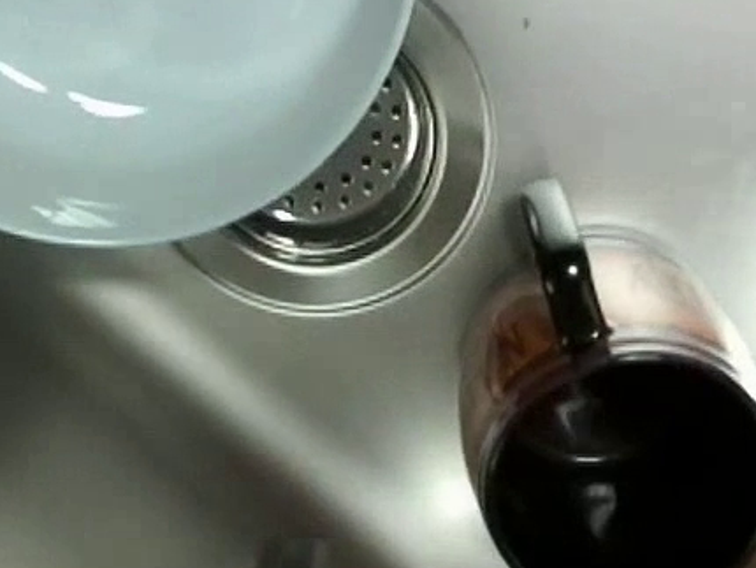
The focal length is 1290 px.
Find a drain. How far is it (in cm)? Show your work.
Pixel: (366, 224)
Edges: (259, 304), (481, 78)
Size in pixels = sqrt((481 - 259)^2 + (304 - 78)^2) = 317 px
True size ≈ 10.7 cm
Distance = focal length * true size / size in pixels = 1290 * 10.7 / 317 = 43.5 cm
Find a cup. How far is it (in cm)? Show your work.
Pixel: (609, 400)
Edges: (463, 439), (747, 352)
Size in pixels = sqrt((747 - 463)^2 + (439 - 352)^2) = 297 px
True size ≈ 9.0 cm
Distance = focal length * true size / size in pixels = 1290 * 9.0 / 297 = 39.1 cm
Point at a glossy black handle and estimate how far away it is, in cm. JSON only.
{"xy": [554, 233], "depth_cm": 42.3}
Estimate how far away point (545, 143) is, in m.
0.427
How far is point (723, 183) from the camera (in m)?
0.434
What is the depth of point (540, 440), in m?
0.396
